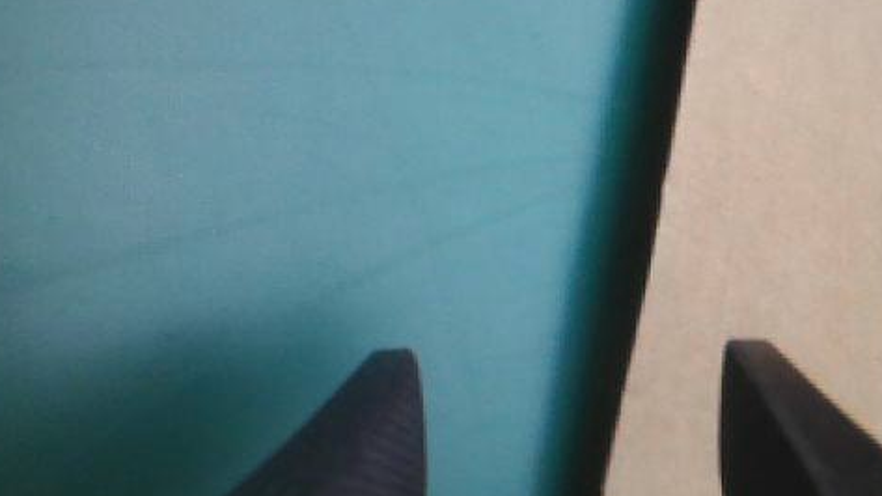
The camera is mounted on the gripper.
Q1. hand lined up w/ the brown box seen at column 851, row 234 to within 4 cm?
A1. nope

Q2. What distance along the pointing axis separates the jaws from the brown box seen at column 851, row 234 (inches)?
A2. 4.9

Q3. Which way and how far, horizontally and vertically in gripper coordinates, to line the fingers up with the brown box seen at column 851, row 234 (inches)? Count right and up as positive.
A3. (3.0, -1.3)

